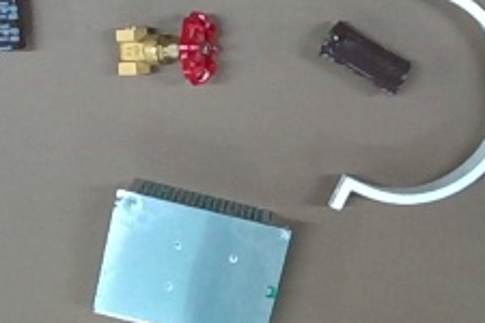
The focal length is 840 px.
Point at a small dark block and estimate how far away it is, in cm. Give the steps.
Location: (350, 46)
Edge pixels: (329, 36), (403, 79)
Size in pixels = √((403 − 329)² + (79 − 36)²) = 86 px
Real size ≈ 6.2 cm
Distance = focal length × real size / size in pixels = 840 × 6.2 / 86 = 60.6 cm
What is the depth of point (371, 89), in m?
0.625
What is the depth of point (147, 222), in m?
0.611
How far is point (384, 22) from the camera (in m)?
0.616
